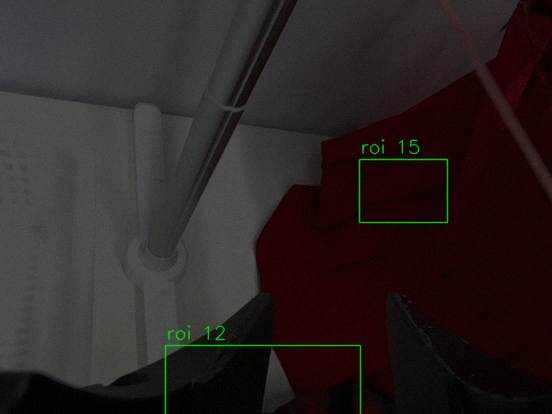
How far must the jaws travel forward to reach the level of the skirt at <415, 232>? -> 21.8cm
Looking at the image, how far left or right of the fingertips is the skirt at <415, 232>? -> right by 9.6cm
